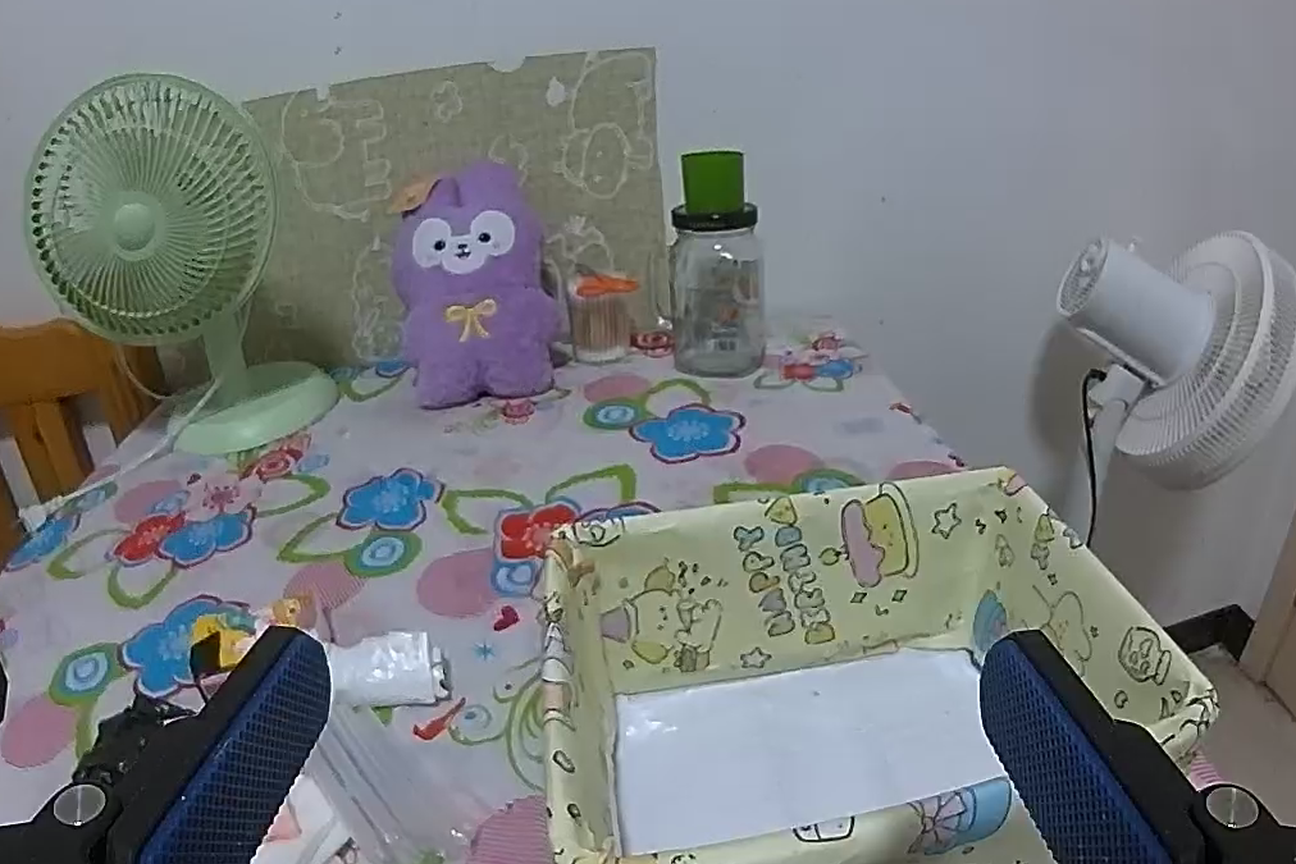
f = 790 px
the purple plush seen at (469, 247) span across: 0.13 m
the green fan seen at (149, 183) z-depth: 0.48 m
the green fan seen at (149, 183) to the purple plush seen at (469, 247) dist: 0.28 m
